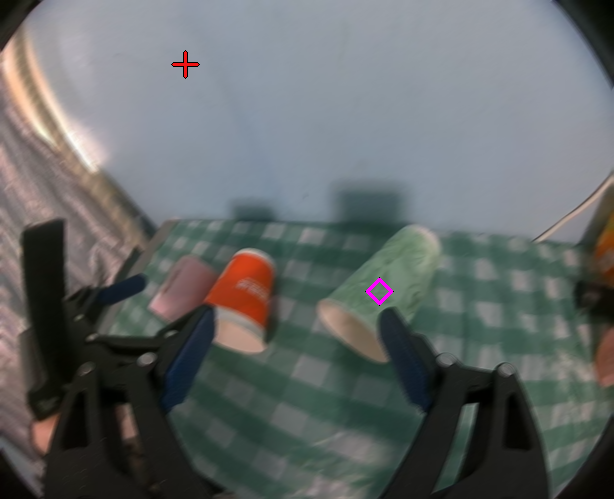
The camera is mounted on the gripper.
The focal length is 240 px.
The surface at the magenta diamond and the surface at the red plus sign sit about 334 millimetres from each other.
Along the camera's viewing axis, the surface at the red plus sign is 201 millimetres out.
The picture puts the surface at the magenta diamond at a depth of 182 millimetres.
